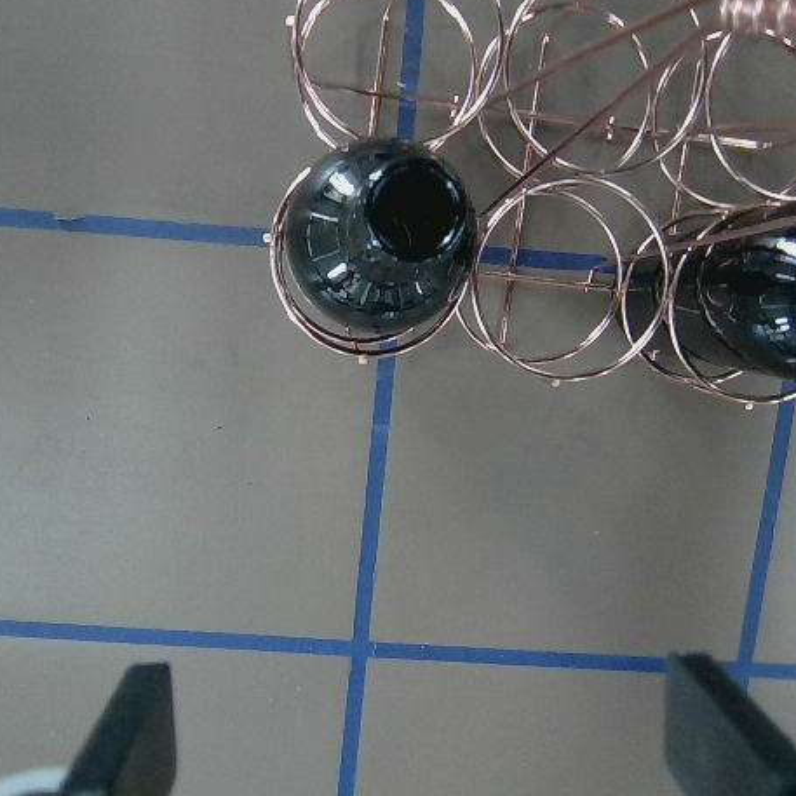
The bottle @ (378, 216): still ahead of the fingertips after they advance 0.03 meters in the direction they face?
Yes

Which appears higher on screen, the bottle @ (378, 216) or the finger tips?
In the frame, the bottle @ (378, 216) appears higher than the finger tips.

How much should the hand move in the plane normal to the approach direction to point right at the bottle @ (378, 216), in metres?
Slide 0.006 meters to the left and 0.095 meters up.

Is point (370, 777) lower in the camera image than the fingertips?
Yes.

